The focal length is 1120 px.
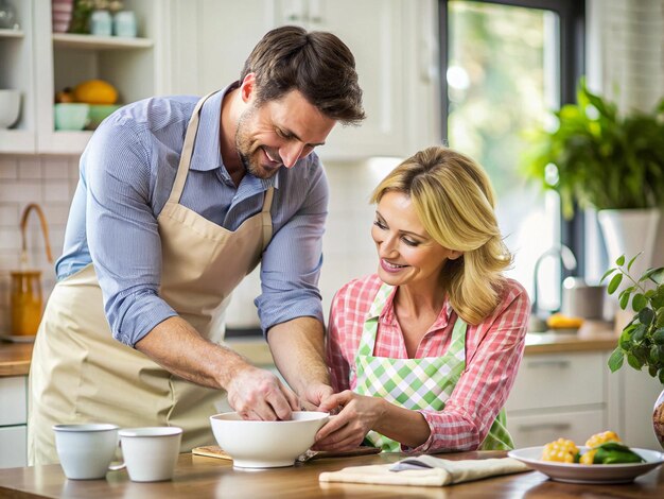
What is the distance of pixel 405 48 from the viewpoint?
443 cm

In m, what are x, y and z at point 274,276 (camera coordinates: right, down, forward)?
(-0.14, 0.06, 2.65)

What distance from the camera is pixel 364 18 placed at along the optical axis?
14.2ft

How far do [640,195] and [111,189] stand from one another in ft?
11.3

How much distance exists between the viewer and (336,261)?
462 cm

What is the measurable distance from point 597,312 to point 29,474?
140 inches

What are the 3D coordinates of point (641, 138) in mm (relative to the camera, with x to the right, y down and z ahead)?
(1447, -519, 5223)

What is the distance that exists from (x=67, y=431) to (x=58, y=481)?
0.09m

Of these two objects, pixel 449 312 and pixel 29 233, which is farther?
pixel 29 233

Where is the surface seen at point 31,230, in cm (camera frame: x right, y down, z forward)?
(-108, -7, 402)

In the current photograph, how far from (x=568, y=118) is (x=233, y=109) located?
10.1ft

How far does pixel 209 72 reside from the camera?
398 cm

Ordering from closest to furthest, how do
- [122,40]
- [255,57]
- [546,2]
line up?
[255,57], [122,40], [546,2]

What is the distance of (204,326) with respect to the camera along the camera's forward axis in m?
2.72

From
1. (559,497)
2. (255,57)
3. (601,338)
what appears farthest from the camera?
(601,338)

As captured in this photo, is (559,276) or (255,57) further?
(559,276)

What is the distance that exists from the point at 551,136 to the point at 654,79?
2.41 ft

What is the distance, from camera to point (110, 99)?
391 centimetres

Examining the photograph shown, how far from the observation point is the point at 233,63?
13.2 feet

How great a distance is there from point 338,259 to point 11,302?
54.0 inches

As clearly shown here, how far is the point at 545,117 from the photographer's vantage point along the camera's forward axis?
556 cm

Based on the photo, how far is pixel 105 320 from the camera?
105 inches

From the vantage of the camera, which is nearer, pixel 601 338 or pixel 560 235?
pixel 601 338
